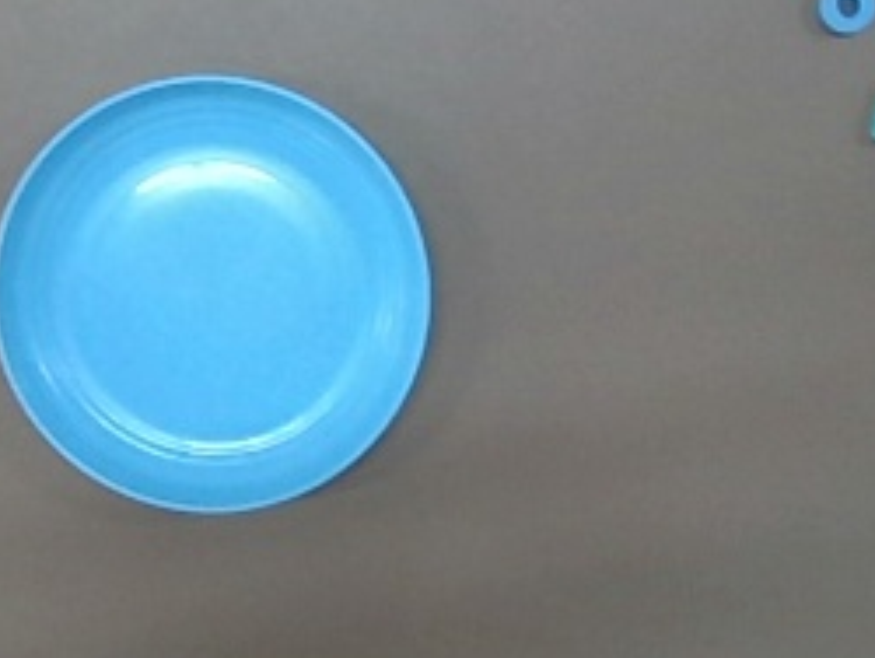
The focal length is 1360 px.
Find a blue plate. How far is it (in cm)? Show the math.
Location: (211, 274)
Endpoints: (210, 78), (210, 509)
Size in the image = 509 - 78 = 431 px
Actual size ≈ 19.5 cm
Distance from the camera = focal length · actual size / size in the image = 1360 · 19.5 / 431 = 61.5 cm
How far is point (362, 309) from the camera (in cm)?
62.0
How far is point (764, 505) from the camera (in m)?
0.632
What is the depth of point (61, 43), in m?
0.620
